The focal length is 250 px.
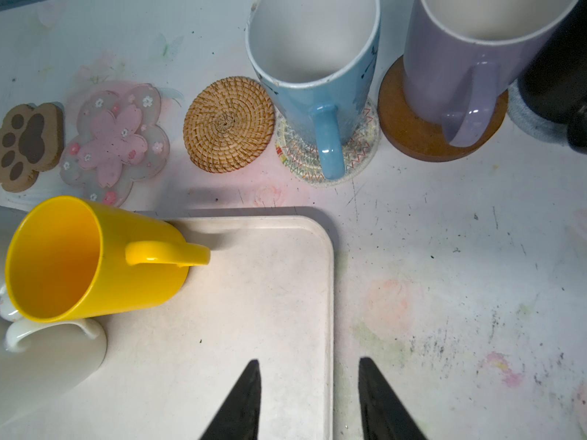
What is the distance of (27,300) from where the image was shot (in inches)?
6.96

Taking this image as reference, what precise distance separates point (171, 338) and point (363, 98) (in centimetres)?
26.9

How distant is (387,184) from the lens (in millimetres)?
232

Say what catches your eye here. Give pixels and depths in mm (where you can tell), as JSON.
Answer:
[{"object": "pink flower coaster", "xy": [117, 146], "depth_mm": 322}, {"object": "light blue cup", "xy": [315, 76]}]

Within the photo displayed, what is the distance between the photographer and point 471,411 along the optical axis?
7.13 inches

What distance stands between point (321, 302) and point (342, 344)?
3.8 centimetres

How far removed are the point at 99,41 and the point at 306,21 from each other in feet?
1.15

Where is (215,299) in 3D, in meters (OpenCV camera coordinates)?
(-0.077, 0.075, 0.248)

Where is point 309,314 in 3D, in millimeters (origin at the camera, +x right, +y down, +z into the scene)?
(15, 81, 223)

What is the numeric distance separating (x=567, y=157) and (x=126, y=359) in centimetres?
44.7

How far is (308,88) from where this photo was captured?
0.15 m

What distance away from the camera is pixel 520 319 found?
0.18 m

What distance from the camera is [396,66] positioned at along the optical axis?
0.24 meters

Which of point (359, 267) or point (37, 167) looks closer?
point (359, 267)

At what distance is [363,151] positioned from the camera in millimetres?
239

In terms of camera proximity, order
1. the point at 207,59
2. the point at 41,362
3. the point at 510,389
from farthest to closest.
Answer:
the point at 207,59 → the point at 41,362 → the point at 510,389

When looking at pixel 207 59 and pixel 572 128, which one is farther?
pixel 207 59

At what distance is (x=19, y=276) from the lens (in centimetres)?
18.1
